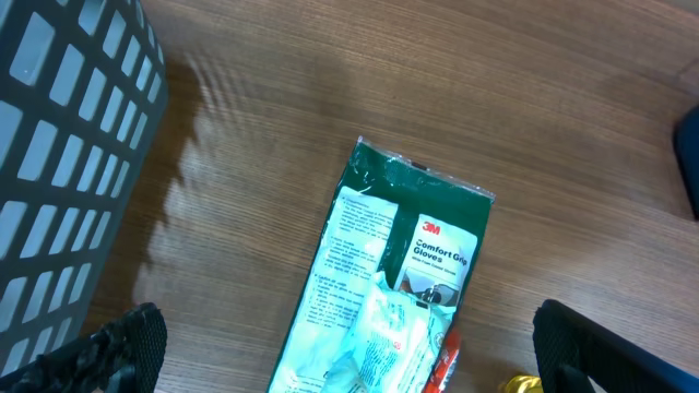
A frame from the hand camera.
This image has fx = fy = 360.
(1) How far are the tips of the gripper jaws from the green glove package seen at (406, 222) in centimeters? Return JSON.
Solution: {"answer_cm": 21.3}
